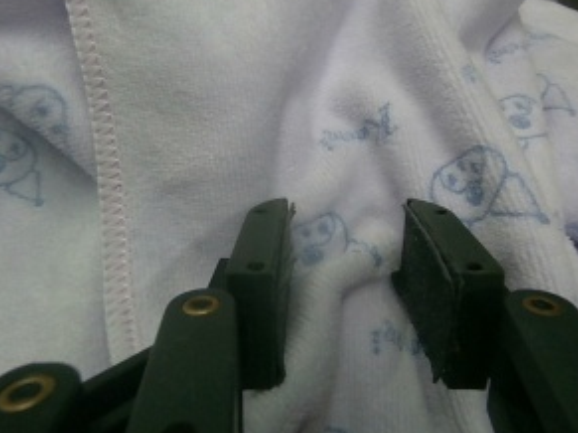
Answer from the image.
Q1. Could you estimate how far the towel near (352, 239) is from the camera (mm)? Roughly is fine.
A1. It's 121 mm away.

Q2. From the camera, how far is the spot at pixel (205, 328) (mm)? Roughly is fine.
A2. Estimated at 65 mm.

Q3. In this picture, how far from the camera is the spot at pixel (281, 157) (mm)? Roughly is fine.
A3. Depth: 127 mm.

Q4. How far away does the spot at pixel (312, 78) sit from the point where this was shot (mm)? Roughly is fine.
A4. Approximately 144 mm.

Q5. Estimate how far the spot at pixel (147, 334) lies from the towel near (352, 239) in the physical scene. Use mm. Roughly is fine.
A5. About 58 mm, straight-line.

